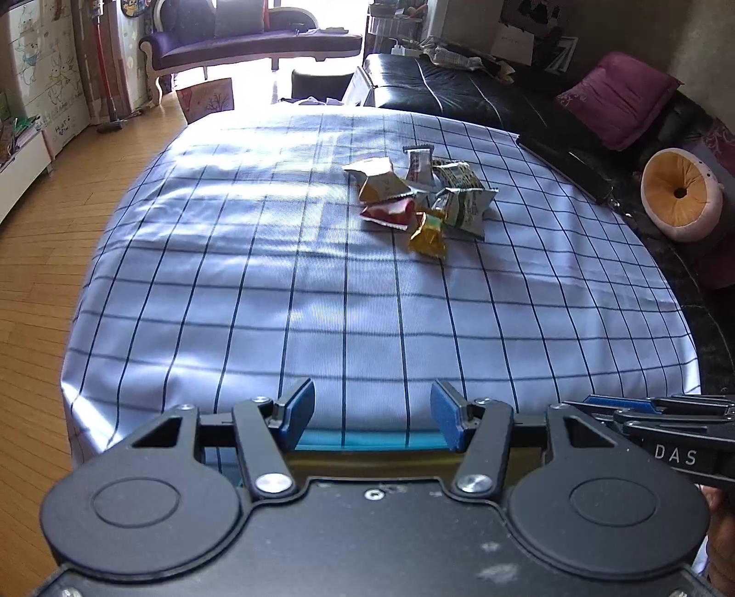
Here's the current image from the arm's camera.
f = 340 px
depth at the black flat case at (565, 167) (cm) ... 43
Distance (the purple sofa at (248, 44), the black leather sofa at (459, 92)) (cm) ... 158
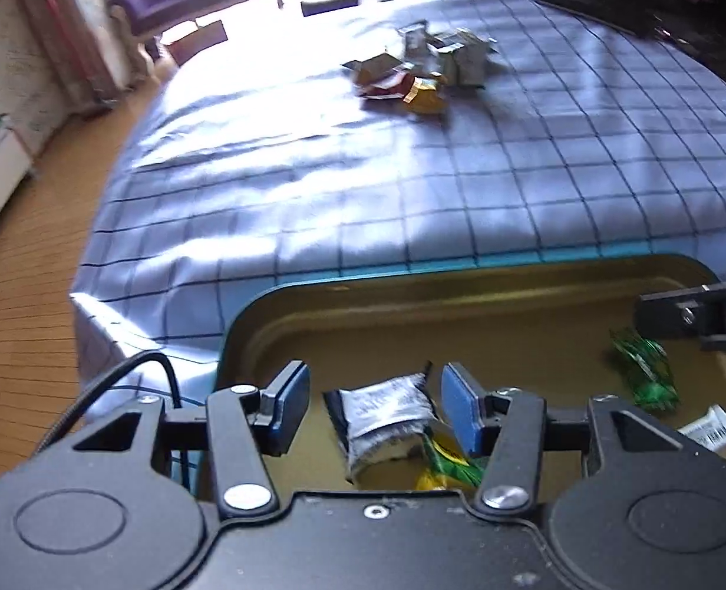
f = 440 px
depth at the white packet at (715, 430) (cm) ... 17
Distance (the grey-white packet at (386, 419), the gold tray at (426, 282)) (cm) ... 9
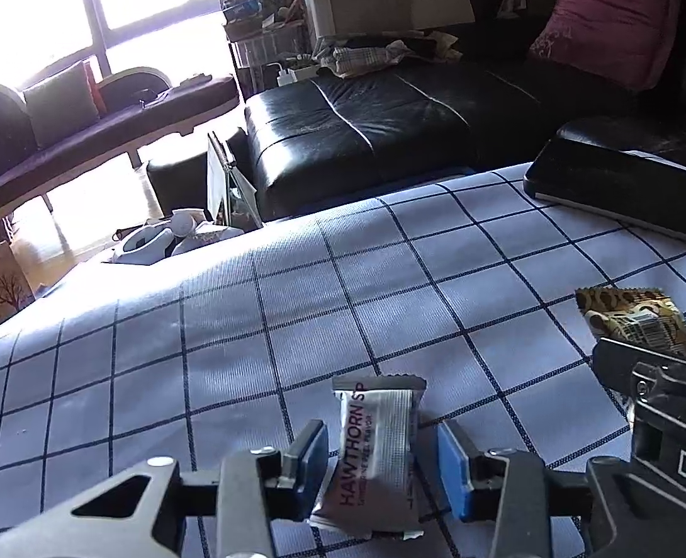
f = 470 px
depth at the silver sachet at (370, 461) (cm) ... 14
Distance (the silver sachet at (370, 461), the checked cloth at (249, 344)) (cm) ... 9
